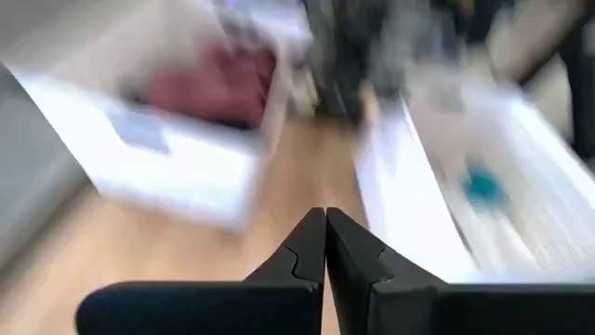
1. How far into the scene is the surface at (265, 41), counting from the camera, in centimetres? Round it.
60 cm
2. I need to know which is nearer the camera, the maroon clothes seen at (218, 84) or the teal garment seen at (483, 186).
The maroon clothes
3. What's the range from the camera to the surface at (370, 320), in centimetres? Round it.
6 cm
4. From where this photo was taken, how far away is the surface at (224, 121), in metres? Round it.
0.47 m
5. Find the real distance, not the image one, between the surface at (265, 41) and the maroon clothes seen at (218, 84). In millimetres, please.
181 mm
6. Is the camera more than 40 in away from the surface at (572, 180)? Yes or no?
No
